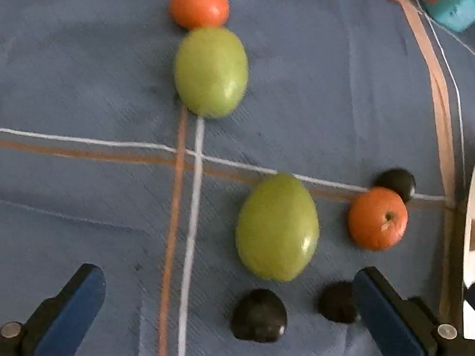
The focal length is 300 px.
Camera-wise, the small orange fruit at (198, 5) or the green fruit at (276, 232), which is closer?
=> the green fruit
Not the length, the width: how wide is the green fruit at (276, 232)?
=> 3.9 cm
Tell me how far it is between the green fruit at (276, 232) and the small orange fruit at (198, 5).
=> 13.4 cm
